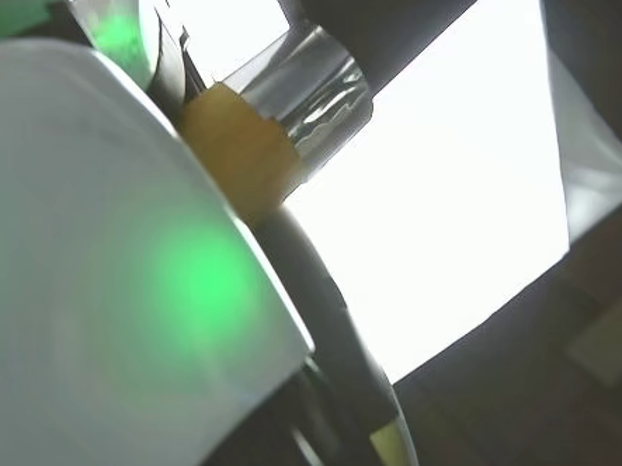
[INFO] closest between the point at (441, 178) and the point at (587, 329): the point at (441, 178)
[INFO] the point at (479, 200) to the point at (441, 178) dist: 7.0 cm
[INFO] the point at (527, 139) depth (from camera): 52.8 cm
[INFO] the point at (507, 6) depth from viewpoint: 42.8 cm
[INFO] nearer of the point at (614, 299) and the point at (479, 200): the point at (479, 200)
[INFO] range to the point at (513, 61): 46.4 cm
